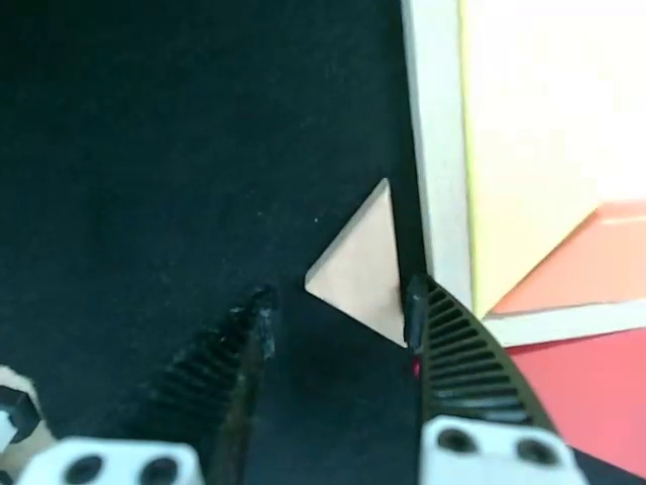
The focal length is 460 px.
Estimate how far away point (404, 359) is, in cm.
14.2
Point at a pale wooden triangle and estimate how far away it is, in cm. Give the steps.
Pixel: (353, 277)
Endpoints: (308, 271), (397, 262)
Apparent span = sqrt((397 - 308)^2 + (271 - 262)^2) = 89 px
True span ≈ 2.4 cm
Depth = focal length * true span / apparent span = 460 * 2.4 / 89 = 12.4 cm
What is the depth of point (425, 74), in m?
0.10
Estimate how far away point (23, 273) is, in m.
0.12
